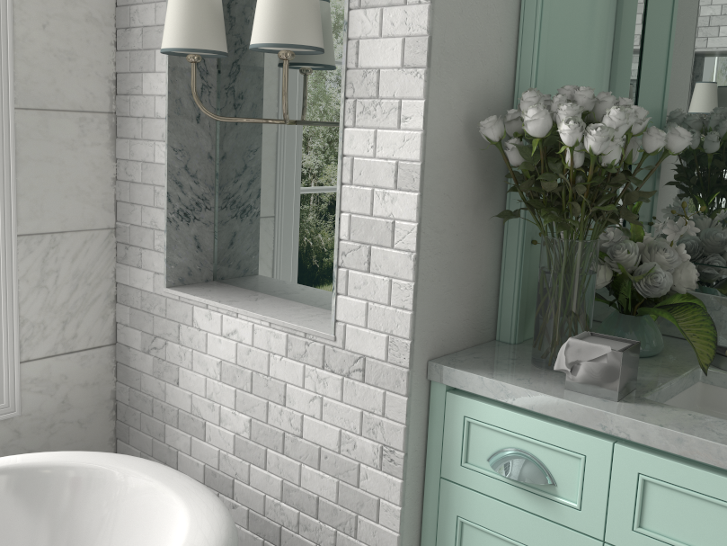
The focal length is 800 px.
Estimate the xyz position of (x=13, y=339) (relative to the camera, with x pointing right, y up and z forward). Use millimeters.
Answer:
(-1037, -197, 2350)

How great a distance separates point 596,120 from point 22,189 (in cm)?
160

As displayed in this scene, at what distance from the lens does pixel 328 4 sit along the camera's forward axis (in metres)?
2.10

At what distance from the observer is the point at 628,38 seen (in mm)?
2188

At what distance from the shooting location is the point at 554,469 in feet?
5.56

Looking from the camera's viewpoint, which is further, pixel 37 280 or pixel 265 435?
pixel 37 280

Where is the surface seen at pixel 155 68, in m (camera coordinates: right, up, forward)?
(-0.61, 0.60, 2.33)

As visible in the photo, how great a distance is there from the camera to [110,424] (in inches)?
105

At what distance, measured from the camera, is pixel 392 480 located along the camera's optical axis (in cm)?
189

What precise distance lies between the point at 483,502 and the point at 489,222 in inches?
26.1

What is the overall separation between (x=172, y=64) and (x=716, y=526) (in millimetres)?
1801

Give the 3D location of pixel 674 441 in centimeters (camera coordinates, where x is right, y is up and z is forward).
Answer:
(58, -31, 151)

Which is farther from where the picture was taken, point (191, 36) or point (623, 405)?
point (191, 36)

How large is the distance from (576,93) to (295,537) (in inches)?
52.4

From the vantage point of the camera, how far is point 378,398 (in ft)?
6.19

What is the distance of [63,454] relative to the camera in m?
2.16

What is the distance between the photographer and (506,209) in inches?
79.4

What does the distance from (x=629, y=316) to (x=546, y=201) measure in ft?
1.36

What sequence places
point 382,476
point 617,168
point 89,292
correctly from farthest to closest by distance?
1. point 89,292
2. point 382,476
3. point 617,168

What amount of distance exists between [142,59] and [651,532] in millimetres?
1854

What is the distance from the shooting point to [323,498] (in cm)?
205

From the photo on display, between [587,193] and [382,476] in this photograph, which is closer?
[587,193]

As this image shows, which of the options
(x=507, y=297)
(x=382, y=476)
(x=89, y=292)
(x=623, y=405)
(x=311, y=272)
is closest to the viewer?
(x=623, y=405)
